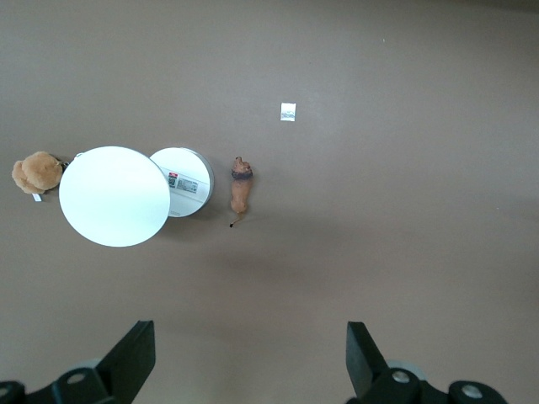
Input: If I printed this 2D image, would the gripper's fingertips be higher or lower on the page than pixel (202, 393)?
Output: Higher
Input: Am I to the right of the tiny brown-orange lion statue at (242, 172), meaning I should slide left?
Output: Yes
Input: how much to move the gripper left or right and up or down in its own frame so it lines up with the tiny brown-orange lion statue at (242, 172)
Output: Left: 1.4 inches / up: 3.2 inches
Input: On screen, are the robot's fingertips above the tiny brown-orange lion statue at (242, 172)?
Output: No
